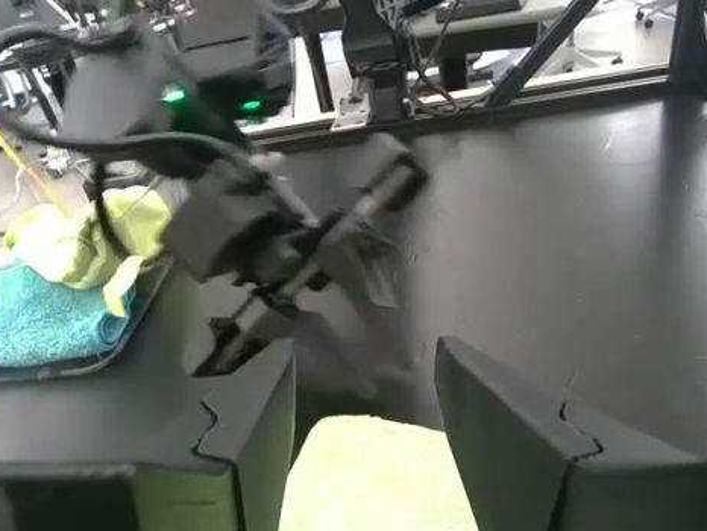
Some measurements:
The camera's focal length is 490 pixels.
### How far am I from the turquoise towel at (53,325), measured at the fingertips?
around 0.355 m

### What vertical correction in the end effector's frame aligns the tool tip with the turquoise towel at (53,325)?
down: 0.111 m

